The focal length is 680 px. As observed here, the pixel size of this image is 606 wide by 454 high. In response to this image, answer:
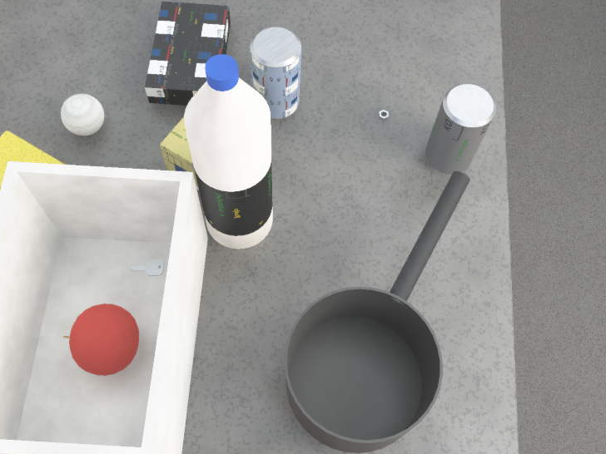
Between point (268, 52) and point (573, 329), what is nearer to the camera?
point (268, 52)

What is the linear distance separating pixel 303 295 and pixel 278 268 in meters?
0.049

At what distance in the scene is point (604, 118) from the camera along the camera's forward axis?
1.772m

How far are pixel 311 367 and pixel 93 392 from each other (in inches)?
10.14

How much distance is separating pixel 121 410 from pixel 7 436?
12.3 cm

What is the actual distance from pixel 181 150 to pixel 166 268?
151mm

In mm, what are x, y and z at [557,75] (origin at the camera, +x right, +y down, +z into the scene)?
(677, -404, 1828)

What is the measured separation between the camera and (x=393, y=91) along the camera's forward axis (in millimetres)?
1003

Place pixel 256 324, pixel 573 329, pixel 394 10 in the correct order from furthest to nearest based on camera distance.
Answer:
pixel 573 329 → pixel 394 10 → pixel 256 324

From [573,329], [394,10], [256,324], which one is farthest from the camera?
[573,329]

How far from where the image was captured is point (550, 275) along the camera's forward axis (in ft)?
5.171

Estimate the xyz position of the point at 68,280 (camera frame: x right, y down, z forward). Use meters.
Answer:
(-0.294, 0.067, 0.857)

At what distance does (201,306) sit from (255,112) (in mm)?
289

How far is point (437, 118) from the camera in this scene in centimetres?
88.1

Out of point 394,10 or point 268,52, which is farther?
point 394,10

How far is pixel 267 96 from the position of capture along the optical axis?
0.925 metres

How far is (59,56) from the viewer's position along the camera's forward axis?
101.2 centimetres

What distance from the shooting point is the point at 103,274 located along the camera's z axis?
86.1 centimetres

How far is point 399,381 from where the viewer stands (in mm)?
813

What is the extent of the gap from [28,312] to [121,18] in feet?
1.618

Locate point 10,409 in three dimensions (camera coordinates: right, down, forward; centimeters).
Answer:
(-32.3, 20.1, 75.0)

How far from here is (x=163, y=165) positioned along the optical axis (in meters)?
0.936
